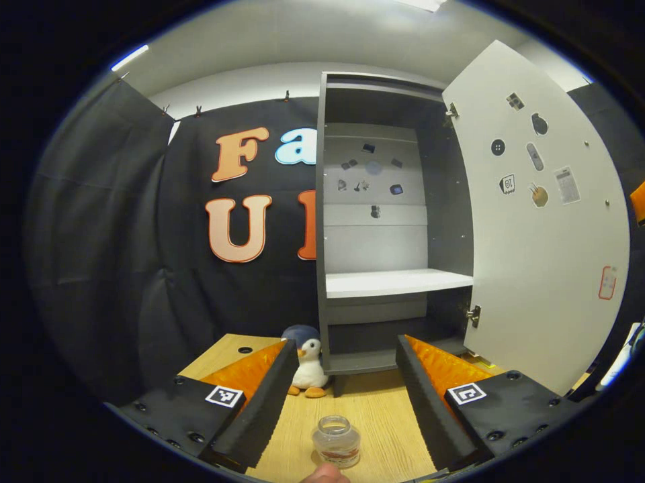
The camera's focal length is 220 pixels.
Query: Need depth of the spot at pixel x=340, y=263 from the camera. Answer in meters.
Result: Around 0.672 meters.
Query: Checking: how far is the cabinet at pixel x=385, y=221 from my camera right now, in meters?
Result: Around 0.668 meters.
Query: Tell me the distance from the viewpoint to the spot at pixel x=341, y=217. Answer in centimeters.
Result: Around 67.4 centimeters.
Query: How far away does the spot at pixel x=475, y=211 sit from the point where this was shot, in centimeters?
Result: Around 38.6 centimeters.
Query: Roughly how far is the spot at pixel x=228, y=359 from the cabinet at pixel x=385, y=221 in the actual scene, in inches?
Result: Around 30.3 inches.
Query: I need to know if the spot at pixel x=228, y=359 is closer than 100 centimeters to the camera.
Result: Yes.
